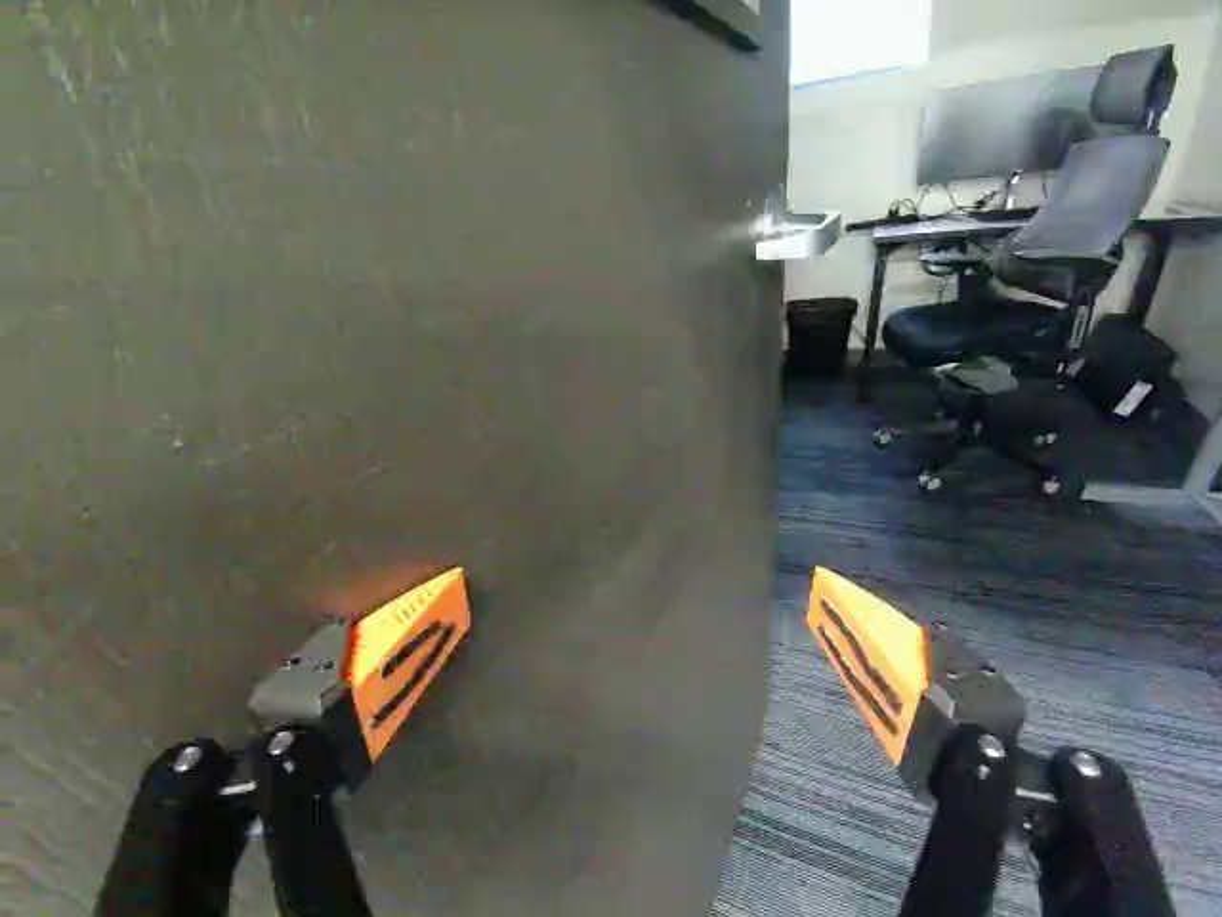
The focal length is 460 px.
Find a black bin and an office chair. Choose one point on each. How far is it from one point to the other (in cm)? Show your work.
Black bin: pixel (823, 335), depth ≈ 256.1 cm
Office chair: pixel (1098, 201), depth ≈ 130.6 cm
Offset across the image ≈ 30.1 cm
Depth offset = 256.1 − 130.6 = 125.5 cm
Straight-line distance = √(offset across the image² + depth offset²) = √(30.1² + 125.5²) = 129.1 cm
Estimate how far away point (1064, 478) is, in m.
1.507
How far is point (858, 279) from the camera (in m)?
2.572
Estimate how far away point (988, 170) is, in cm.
203.8
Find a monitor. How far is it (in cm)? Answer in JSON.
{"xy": [995, 134], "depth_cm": 196.0}
